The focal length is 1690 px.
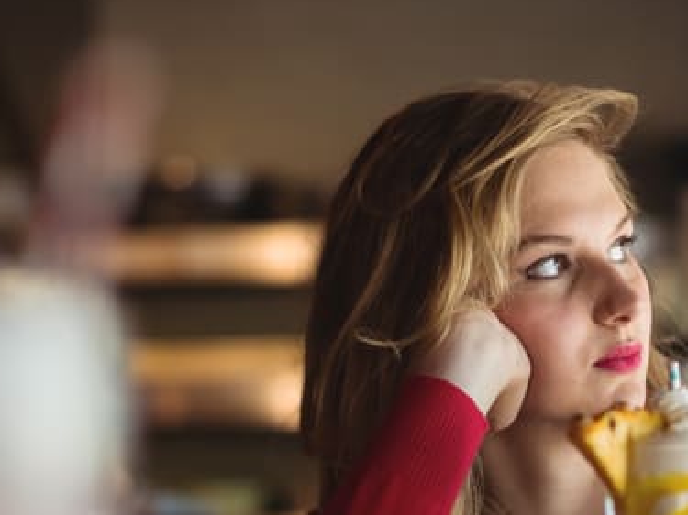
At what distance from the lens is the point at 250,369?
573 cm

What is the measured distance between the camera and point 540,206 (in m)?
1.59

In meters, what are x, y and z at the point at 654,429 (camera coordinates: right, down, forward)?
(0.20, 0.11, 1.10)

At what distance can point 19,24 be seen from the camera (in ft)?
18.0

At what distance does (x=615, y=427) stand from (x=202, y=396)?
4620 millimetres

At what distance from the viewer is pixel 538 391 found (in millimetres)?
1546

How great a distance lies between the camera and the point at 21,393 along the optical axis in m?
5.91

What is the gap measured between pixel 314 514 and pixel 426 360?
0.54 feet

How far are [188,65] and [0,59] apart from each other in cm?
106

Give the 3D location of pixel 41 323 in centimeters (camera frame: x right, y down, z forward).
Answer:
(-97, 22, 555)

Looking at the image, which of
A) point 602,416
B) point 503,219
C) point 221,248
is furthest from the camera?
point 221,248

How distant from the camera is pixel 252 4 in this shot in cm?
631

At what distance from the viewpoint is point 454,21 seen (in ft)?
20.1

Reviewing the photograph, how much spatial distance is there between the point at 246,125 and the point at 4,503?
5.20ft

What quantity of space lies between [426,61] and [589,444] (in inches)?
202

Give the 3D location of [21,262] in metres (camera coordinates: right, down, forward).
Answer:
(-1.03, 0.02, 5.54)

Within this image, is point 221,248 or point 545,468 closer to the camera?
point 545,468

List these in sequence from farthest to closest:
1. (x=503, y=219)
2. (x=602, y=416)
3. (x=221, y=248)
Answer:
(x=221, y=248), (x=503, y=219), (x=602, y=416)

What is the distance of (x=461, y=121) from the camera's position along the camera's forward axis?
1662mm

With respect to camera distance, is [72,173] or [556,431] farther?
[72,173]

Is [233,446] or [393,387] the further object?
[233,446]

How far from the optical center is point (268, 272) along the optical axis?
223 inches

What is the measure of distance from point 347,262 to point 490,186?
0.19 metres
